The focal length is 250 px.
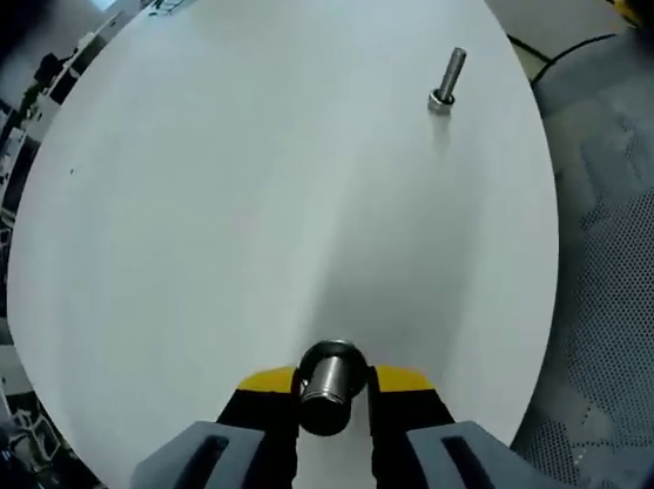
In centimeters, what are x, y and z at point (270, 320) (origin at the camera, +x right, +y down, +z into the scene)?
(-3.6, 4.8, 14.9)

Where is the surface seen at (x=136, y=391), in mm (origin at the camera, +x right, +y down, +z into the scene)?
(-177, 131, 147)

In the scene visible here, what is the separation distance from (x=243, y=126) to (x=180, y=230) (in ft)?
0.322

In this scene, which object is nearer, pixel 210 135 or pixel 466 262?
pixel 466 262

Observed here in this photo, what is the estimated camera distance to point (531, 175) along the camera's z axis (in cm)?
14.9

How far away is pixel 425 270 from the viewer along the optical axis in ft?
0.479

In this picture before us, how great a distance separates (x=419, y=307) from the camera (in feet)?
0.466

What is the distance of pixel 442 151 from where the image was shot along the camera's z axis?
16.0 cm

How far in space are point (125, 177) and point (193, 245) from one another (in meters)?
0.139

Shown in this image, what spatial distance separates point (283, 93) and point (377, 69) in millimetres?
87

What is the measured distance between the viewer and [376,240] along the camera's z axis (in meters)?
0.152

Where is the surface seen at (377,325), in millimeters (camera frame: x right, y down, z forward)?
(31, 49, 143)

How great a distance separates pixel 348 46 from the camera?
0.192 metres

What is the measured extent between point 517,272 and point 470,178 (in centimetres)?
7.6

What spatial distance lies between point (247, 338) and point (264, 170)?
117 mm

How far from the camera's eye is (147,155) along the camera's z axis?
19.2 centimetres

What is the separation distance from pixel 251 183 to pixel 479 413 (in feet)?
0.773

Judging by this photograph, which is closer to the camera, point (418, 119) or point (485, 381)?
point (485, 381)

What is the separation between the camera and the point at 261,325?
149mm

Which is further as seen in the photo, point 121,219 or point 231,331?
point 121,219

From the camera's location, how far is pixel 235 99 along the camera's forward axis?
7.47 inches
